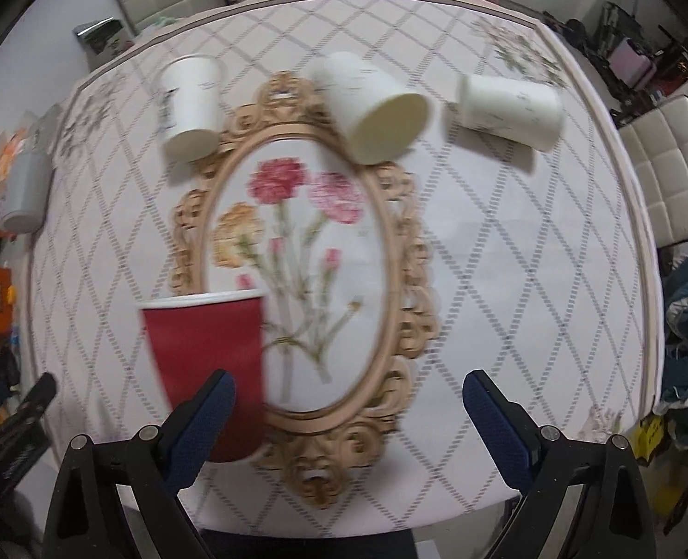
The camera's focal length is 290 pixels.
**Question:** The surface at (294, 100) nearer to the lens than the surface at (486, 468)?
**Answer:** No.

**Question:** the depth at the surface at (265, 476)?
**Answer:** ~19 centimeters.

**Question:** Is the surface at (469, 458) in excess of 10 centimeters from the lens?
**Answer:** Yes.

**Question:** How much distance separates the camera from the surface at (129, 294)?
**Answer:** ~21 centimeters.

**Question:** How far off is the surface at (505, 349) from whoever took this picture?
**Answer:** ~20 centimeters.

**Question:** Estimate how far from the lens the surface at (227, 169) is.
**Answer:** ~22 centimeters.

